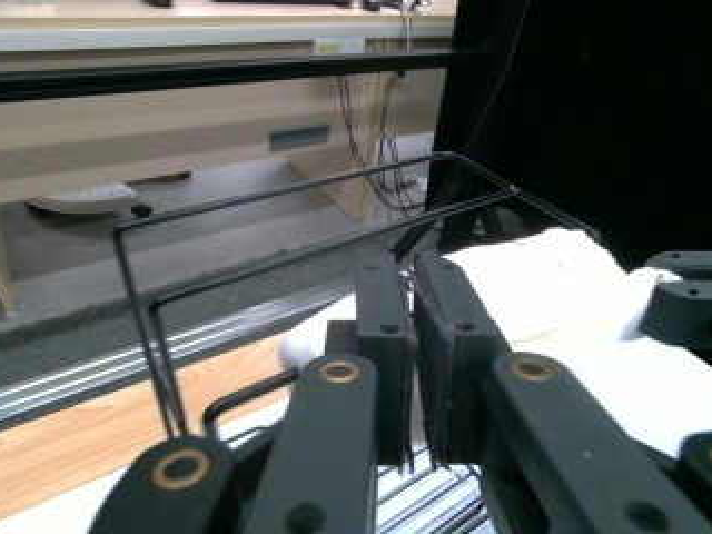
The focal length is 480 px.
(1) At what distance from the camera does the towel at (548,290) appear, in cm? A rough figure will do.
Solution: 18 cm
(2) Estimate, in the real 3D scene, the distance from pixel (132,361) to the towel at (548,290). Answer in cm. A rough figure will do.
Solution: 125 cm
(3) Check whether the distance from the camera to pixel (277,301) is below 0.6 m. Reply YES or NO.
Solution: NO
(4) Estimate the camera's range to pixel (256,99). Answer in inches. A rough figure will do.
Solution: 55 in
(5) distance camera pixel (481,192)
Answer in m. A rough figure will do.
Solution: 1.57 m
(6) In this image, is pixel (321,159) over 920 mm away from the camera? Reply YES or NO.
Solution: YES
